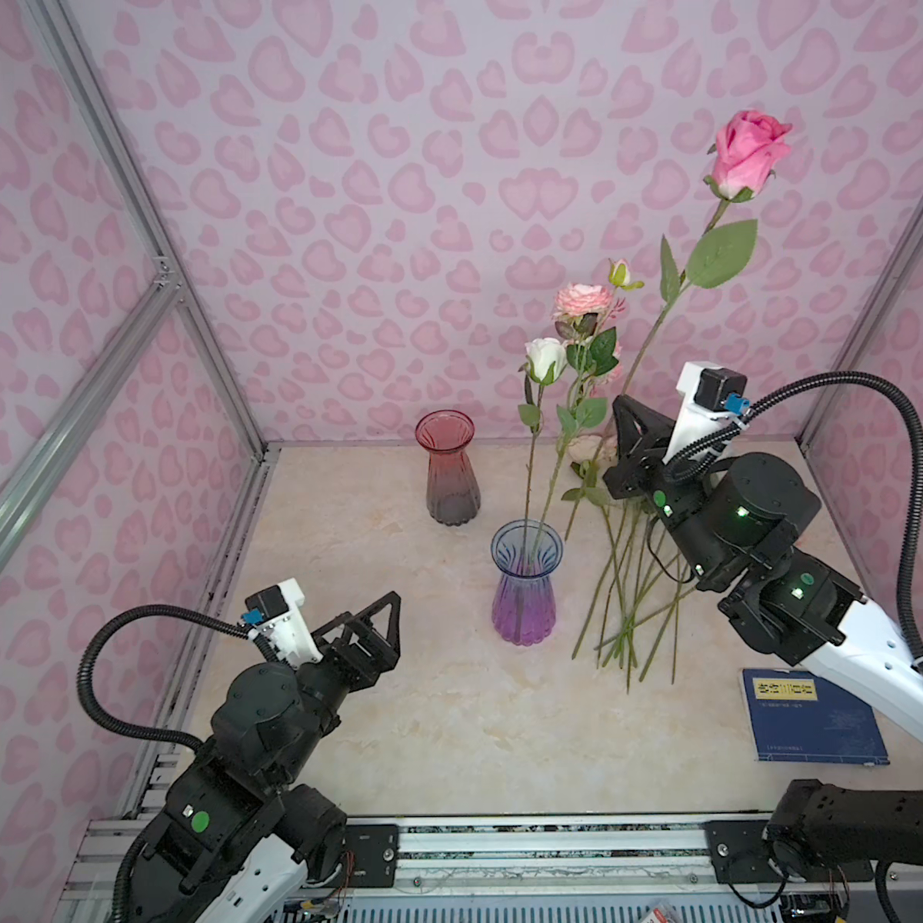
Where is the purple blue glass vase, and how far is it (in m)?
(524, 552), 0.853 m
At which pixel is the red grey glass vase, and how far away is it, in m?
(447, 434), 0.995 m
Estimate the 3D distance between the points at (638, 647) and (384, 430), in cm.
69.1
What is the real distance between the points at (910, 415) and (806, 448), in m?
0.873
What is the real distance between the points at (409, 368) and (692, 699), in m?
0.776
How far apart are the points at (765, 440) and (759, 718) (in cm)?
63.1
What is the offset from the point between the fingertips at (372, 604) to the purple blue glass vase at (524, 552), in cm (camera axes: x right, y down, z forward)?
18.7, -4.4, 17.0
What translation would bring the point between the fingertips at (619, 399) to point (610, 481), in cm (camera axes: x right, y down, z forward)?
-1.8, 8.6, -4.7
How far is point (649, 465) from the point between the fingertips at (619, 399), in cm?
10.5
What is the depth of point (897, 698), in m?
0.432
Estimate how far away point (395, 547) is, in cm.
107.4
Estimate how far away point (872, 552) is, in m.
1.078
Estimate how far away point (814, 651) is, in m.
0.455
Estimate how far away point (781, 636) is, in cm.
45.6
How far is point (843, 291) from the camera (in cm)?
100.8
